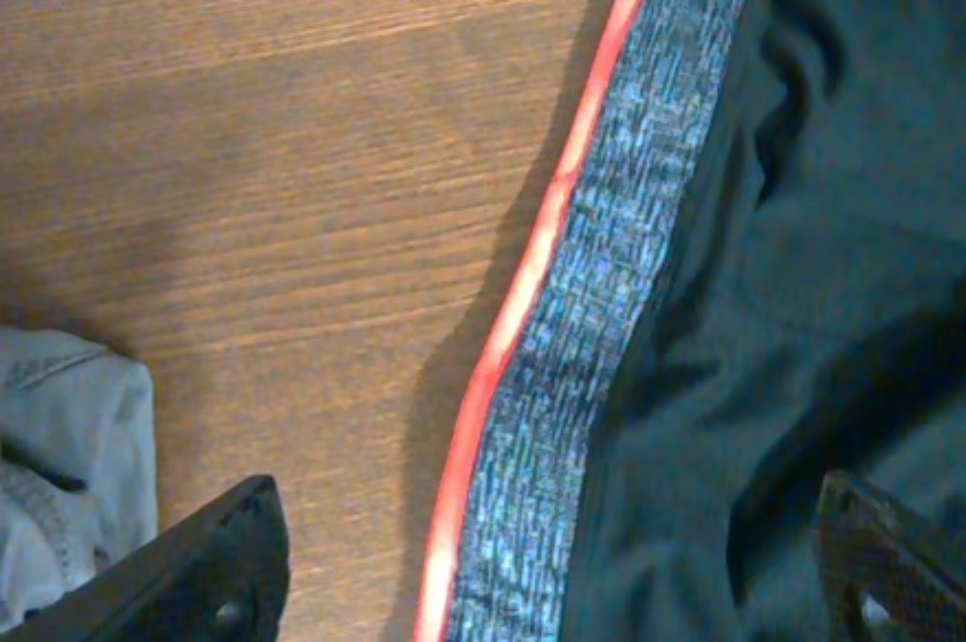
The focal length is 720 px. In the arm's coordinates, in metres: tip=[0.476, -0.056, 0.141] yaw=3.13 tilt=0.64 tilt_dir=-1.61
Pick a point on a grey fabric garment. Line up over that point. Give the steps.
Grey fabric garment: at (5, 506)
Going straight down, the gripper lands at: (544, 443)
Offset right in the picture ~ -0.143 m
Offset up in the picture ~ -0.016 m
Picture right, in the arm's axes = (cos(yaw), sin(yaw)) = (cos(3.13), sin(3.13)) = (-1.000, 0.012)
Picture up, in the arm's axes = (-sin(yaw), cos(yaw)) = (-0.012, -1.000)
Move = offset right * picture right + offset up * picture up = -0.143 * (-1.000, 0.012) + (-0.016) * (-0.012, -1.000) = (0.143, 0.014) m
New position = tip + move = (0.476, -0.056) + (0.143, 0.014) = (0.619, -0.042) m
Distance to move = sqrt(0.143**2 + 0.014**2) = 0.144 m
Already lined up (within 0.02 m)? 0.144 >= 0.02, so no
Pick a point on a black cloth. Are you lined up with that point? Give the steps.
Black cloth: at (947, 319)
Going straight down, the gripper lands at: (544, 443)
Offset right in the picture ~ 0.141 m
Offset up in the picture ~ 0.042 m
Picture right, in the arm's axes = (cos(yaw), sin(yaw)) = (cos(3.13), sin(3.13)) = (-1.000, 0.012)
Picture up, in the arm's axes = (-sin(yaw), cos(yaw)) = (-0.012, -1.000)
Move = offset right * picture right + offset up * picture up = 0.141 * (-1.000, 0.012) + 0.042 * (-0.012, -1.000) = (-0.142, -0.040) m
New position = tip + move = (0.476, -0.056) + (-0.142, -0.040) = (0.334, -0.096) m
Distance to move = sqrt((-0.142)**2 + (-0.040)**2) = 0.148 m
Lined up (within 0.02 m)? 0.148 >= 0.02, so no
